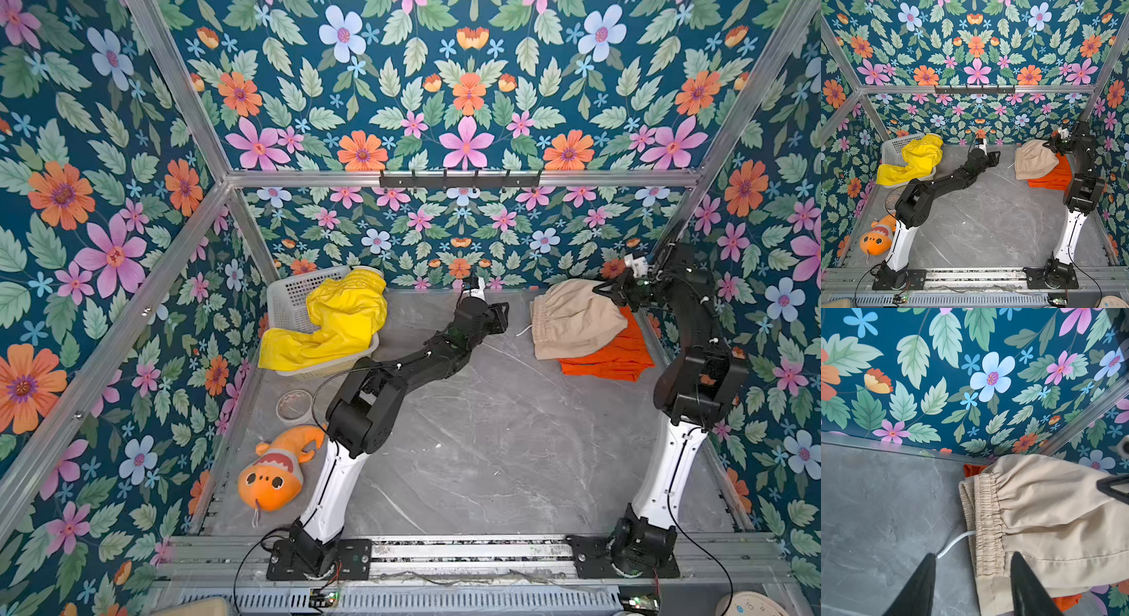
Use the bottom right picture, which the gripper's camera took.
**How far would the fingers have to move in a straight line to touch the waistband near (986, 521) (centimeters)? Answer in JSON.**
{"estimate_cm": 17.4}

